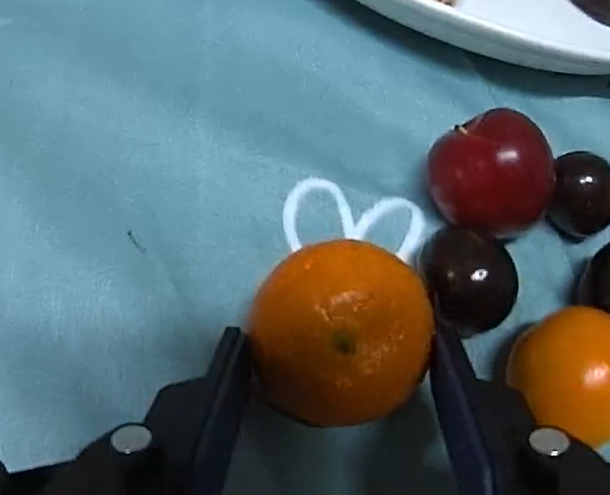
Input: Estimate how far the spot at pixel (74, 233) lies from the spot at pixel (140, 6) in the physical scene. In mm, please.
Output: Looks like 106 millimeters.
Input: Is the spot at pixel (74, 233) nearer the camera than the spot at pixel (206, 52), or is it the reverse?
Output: The spot at pixel (74, 233), by the look of it.
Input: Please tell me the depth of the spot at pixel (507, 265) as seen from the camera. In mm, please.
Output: Somewhere near 135 millimeters.
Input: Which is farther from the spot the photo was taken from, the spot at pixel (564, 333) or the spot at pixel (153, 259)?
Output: The spot at pixel (153, 259) is farther.
